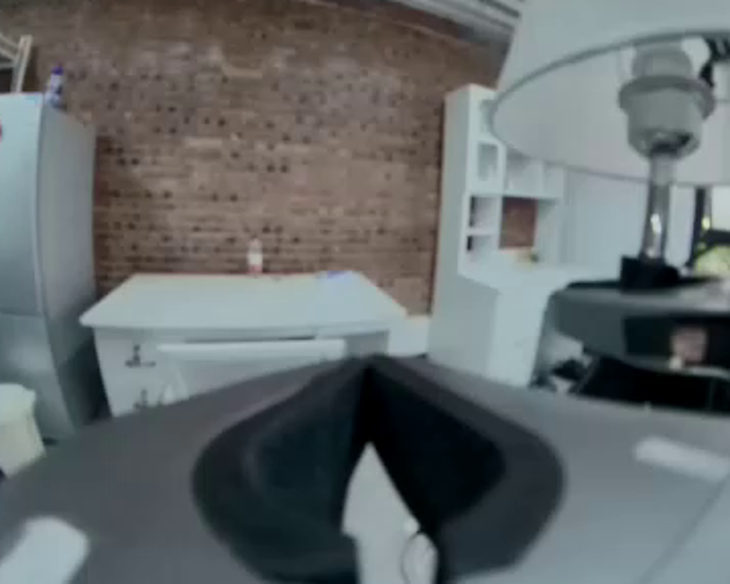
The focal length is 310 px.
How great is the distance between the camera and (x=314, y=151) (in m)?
1.59

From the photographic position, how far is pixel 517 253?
2.22 m

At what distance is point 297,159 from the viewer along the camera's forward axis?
61.99 inches

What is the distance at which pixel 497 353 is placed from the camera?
1665mm

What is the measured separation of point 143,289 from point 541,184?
244.6cm

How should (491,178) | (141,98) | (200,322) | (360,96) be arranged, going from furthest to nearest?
(491,178), (360,96), (141,98), (200,322)

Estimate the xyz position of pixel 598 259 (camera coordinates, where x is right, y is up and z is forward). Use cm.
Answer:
(170.5, 14.8, 194.5)

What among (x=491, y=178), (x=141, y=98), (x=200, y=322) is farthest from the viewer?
(x=491, y=178)

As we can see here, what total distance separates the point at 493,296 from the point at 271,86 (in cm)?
167.2

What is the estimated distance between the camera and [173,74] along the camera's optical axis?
118.5cm

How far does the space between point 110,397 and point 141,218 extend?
36.30 inches

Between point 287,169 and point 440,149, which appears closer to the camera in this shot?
point 287,169

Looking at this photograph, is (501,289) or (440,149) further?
(440,149)

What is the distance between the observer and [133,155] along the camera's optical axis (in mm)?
1272

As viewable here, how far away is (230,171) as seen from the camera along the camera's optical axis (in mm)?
1477

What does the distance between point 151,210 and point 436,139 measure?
178.9cm

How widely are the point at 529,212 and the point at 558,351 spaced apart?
117.0 cm

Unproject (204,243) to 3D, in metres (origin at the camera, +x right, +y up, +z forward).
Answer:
(-0.882, 0.234, 1.560)

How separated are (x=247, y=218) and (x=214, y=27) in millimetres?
1114

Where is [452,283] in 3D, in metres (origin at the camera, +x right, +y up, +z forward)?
(0.542, 0.039, 1.893)

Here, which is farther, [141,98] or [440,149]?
[440,149]

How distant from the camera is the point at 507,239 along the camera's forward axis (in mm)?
2201

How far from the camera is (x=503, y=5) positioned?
1.32 metres
